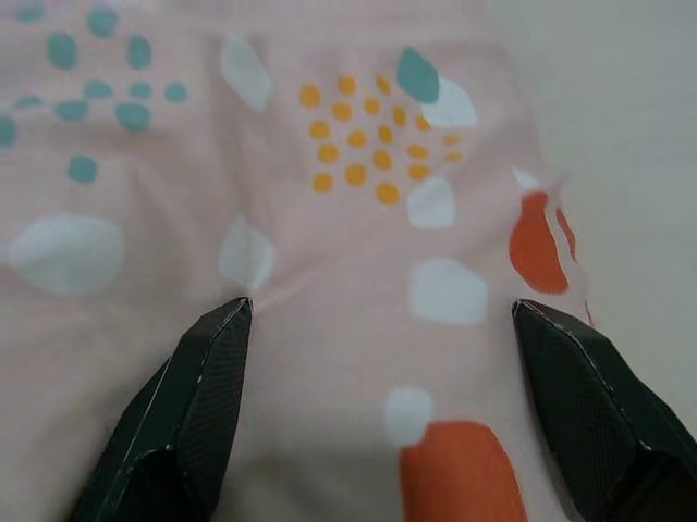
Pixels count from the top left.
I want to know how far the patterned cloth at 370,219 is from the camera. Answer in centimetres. about 11.8 centimetres
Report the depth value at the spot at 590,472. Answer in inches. about 3.0 inches
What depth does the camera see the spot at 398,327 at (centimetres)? about 10.2 centimetres
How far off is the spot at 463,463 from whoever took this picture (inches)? about 3.4 inches
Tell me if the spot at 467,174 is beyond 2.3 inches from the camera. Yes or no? yes
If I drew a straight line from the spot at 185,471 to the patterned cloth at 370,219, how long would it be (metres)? about 0.073 metres
